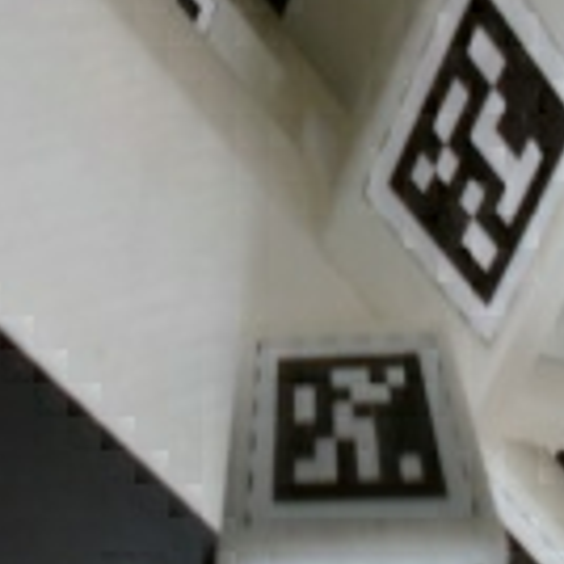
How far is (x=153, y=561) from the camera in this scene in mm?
217

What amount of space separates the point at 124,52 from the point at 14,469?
0.107 meters

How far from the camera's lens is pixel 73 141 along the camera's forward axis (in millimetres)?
132

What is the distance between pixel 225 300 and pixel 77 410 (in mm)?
84

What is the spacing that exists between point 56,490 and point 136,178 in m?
0.097

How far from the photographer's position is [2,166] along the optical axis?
13.3cm

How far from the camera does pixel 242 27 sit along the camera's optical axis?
0.150 m

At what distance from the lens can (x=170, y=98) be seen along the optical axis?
0.131m

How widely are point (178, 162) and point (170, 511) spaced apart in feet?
0.327

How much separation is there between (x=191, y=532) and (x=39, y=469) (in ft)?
0.156

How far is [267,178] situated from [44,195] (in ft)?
0.145

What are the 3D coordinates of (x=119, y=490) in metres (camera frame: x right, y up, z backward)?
(-0.051, -0.037, -0.211)

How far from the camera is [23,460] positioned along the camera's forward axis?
205 millimetres

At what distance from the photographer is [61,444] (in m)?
0.205

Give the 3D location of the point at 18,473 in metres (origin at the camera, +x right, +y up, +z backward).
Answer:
(-0.079, -0.033, -0.206)

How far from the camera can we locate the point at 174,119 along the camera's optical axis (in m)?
0.132

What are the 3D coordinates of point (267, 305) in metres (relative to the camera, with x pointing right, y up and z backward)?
(-0.003, -0.003, -0.138)

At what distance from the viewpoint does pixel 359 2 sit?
0.574 feet
